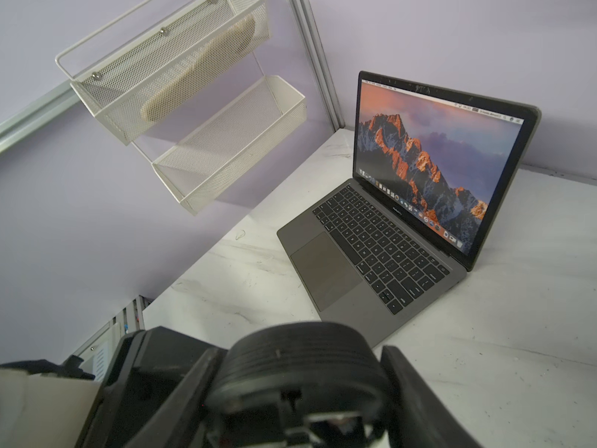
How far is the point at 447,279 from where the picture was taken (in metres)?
0.360

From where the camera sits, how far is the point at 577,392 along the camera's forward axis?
0.254 meters

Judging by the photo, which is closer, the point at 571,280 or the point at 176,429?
the point at 176,429

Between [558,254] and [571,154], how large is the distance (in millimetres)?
168

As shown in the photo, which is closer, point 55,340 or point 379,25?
point 379,25

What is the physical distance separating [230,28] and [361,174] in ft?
1.132

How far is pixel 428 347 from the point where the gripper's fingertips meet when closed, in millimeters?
304

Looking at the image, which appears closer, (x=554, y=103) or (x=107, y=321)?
(x=554, y=103)

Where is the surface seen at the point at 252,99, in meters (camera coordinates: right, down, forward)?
(-0.109, -0.274, 0.589)

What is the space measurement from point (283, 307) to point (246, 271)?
0.136 metres

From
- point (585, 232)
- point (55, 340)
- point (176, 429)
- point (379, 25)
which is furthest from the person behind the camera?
point (55, 340)

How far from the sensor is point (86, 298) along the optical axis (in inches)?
23.23

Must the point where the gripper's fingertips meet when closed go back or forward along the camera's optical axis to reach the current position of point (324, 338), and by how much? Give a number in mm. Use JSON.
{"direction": "back", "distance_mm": 25}

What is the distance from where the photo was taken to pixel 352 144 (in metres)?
0.675

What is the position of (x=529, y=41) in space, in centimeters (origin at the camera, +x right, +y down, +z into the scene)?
(31.9, -23.4, 34.0)

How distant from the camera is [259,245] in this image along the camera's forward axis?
23.31 inches

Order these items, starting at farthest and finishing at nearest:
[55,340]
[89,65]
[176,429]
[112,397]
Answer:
[55,340] → [89,65] → [112,397] → [176,429]

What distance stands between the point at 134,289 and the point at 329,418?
718 millimetres

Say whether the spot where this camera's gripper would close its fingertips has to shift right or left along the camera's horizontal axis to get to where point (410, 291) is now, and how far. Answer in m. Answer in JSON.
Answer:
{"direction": "right", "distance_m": 0.164}

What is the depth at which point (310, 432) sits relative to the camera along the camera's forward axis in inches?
2.85

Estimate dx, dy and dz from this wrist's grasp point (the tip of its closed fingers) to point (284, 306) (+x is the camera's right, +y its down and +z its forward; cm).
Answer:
(-2.7, 9.1, 36.4)

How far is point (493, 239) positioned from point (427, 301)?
0.452ft

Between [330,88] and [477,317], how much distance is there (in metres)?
0.626

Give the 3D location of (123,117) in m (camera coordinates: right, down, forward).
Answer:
(-0.267, -0.152, 0.380)

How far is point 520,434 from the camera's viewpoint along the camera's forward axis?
253mm

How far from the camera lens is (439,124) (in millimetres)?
332

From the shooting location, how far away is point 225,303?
20.66 inches
